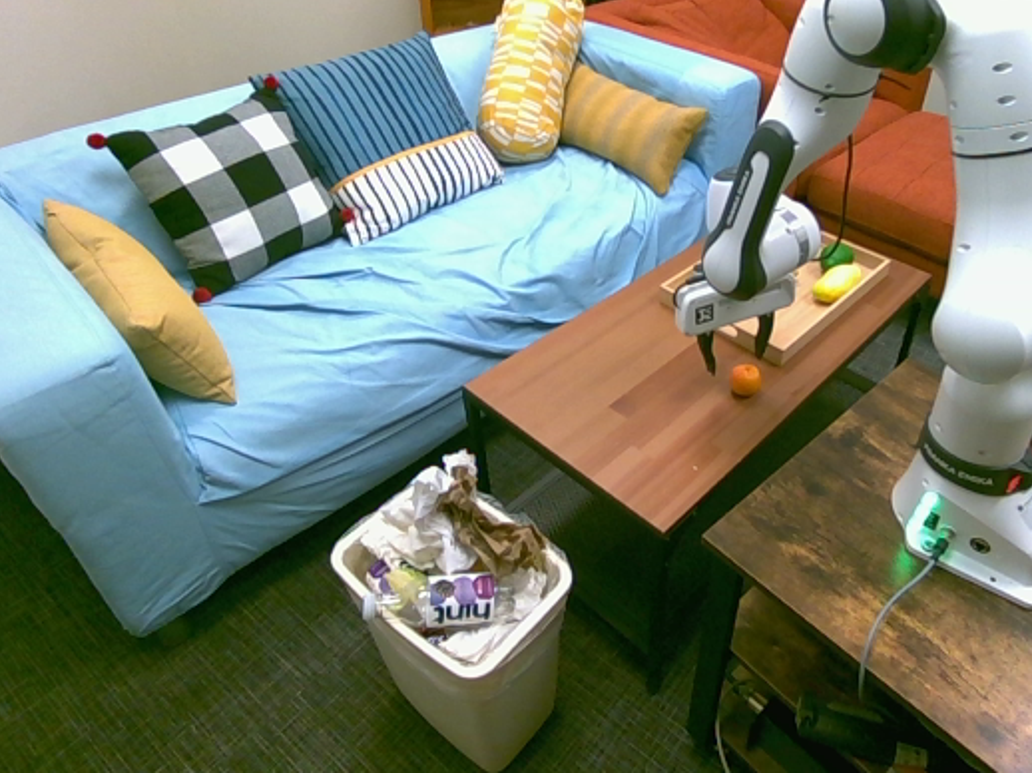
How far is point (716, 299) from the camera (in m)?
1.210
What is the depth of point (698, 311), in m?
1.205
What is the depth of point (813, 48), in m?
0.871
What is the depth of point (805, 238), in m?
1.067
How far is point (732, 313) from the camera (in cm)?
123.1
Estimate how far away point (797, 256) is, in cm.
106.4
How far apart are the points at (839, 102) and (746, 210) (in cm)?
17.0
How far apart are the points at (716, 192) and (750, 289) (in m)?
0.167
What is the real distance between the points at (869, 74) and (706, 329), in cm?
48.2
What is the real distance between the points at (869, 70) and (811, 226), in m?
0.253
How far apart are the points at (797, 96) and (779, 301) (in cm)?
42.3
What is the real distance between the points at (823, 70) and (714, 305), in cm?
43.7
